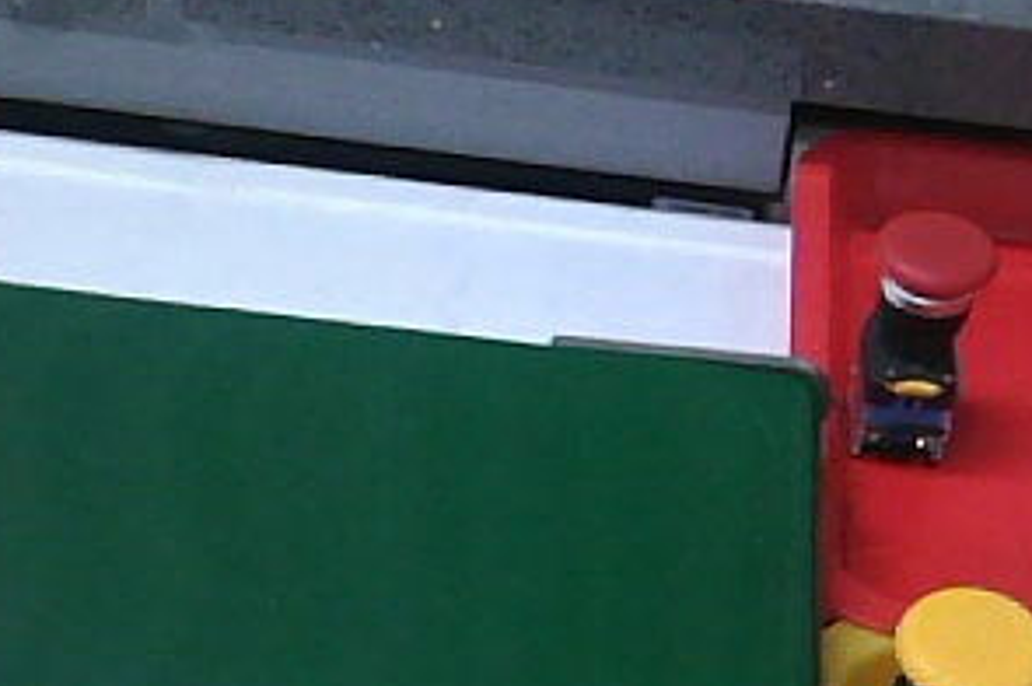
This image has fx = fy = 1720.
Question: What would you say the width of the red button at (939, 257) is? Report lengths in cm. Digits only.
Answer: 3.4

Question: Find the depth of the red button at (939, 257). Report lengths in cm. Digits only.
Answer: 51.3

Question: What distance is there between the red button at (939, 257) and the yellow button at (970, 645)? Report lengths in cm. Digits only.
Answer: 15.5

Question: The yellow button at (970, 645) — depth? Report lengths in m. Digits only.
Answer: 0.406

